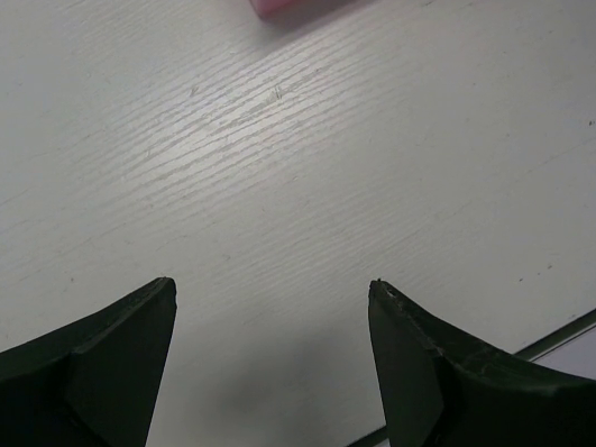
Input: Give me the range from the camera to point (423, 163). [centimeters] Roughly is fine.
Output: 26 centimeters
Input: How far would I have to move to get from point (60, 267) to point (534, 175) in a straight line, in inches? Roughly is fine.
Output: 11 inches
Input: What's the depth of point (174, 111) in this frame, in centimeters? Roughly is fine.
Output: 25 centimeters
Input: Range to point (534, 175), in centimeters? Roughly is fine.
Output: 26 centimeters
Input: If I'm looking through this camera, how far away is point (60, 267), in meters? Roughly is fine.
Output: 0.25 meters
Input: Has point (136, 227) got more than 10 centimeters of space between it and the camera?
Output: Yes
